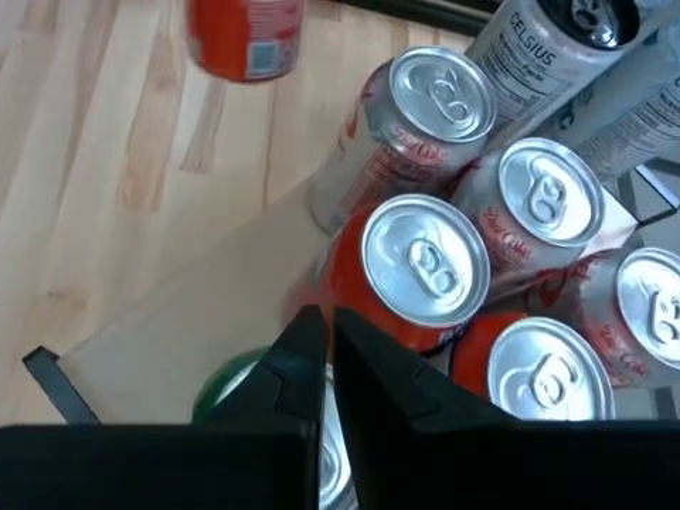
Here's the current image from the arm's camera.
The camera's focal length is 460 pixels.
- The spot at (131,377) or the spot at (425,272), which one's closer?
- the spot at (425,272)
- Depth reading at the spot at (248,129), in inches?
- approx. 18.9 inches
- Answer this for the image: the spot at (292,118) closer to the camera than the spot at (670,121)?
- no
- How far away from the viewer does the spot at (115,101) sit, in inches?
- approx. 17.5 inches
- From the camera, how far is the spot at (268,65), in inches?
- approx. 9.4 inches
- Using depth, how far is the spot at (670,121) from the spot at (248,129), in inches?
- approx. 14.1 inches
